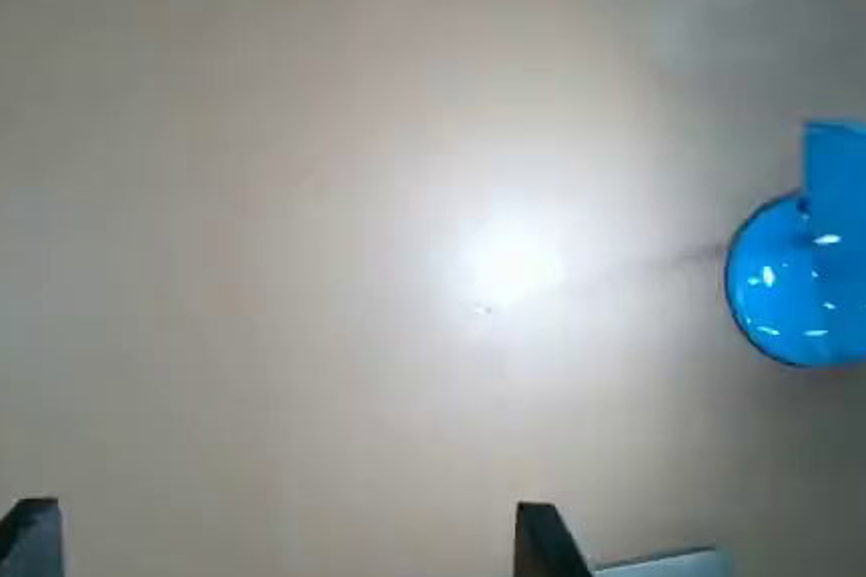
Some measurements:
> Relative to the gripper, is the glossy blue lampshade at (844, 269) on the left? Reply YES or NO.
NO
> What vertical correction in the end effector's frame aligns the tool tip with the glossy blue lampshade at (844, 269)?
0.9 inches up
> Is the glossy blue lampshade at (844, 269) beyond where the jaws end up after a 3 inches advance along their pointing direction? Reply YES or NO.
YES
